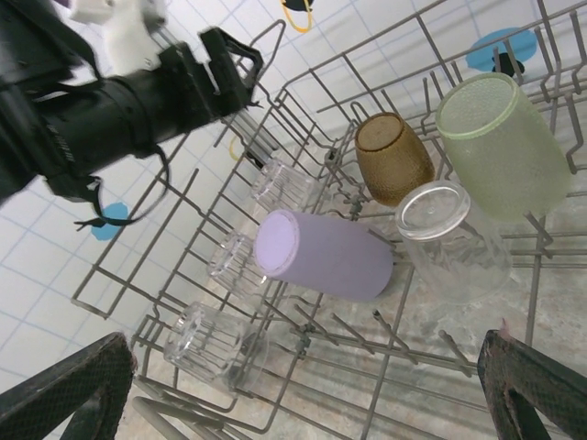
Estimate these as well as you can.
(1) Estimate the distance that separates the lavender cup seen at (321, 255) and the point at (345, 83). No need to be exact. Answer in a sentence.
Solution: I'd say 45 cm.
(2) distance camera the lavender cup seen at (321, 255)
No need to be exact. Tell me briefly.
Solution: Approximately 32 cm.
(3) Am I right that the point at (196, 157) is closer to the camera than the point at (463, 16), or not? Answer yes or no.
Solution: no
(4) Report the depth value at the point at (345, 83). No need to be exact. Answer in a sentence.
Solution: The point at (345, 83) sits about 67 cm away.
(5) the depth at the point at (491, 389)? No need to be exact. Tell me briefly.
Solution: About 9 cm from the camera.
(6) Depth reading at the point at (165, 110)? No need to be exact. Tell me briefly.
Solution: Close to 28 cm.
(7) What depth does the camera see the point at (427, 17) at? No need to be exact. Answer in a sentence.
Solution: It's about 50 cm away.
